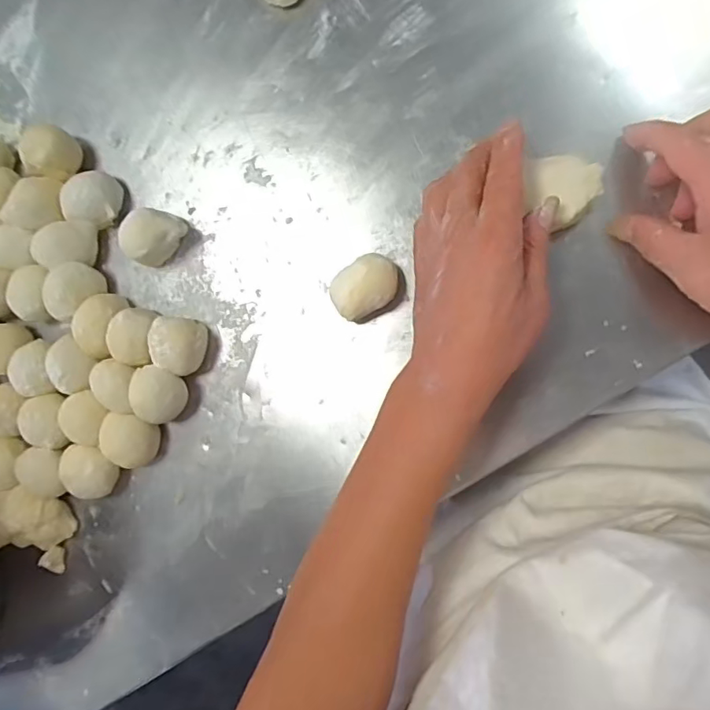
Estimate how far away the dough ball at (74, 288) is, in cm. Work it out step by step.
Opposite edges: (47, 312), (100, 272)
Physical size ≈ 5.1 cm
Size in the image = √((100 - 47)² + (312 - 272)²) = 66 px
Focal length ≈ 540 px
Depth = focal length · physical size / size in the image = 540 · 5.1 / 66 = 41.7 cm
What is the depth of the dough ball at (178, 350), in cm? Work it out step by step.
Opposite edges: (147, 341), (209, 341)
Physical size ≈ 4.6 cm
Size in the image = 209 - 147 = 62 px
Depth = focal length · physical size / size in the image = 540 · 4.6 / 62 = 40.1 cm
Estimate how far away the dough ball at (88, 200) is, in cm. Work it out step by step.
Opposite edges: (59, 199), (124, 199)
Physical size ≈ 4.9 cm
Size in the image = 124 - 59 = 65 px
Depth = focal length · physical size / size in the image = 540 · 4.9 / 65 = 40.7 cm
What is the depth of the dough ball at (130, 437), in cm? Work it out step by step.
Opposite edges: (98, 441), (161, 441)
Physical size ≈ 4.8 cm
Size in the image = 161 - 98 = 63 px
Depth = focal length · physical size / size in the image = 540 · 4.8 / 63 = 41.1 cm
